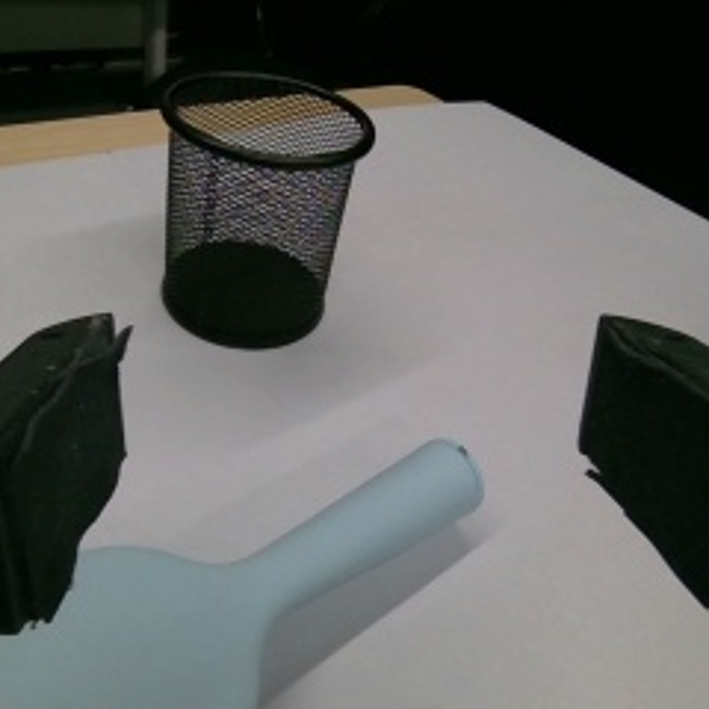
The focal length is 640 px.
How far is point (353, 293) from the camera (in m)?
0.353
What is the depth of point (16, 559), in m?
0.071
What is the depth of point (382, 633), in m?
0.212
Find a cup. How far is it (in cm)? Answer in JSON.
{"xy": [273, 137], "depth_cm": 31.3}
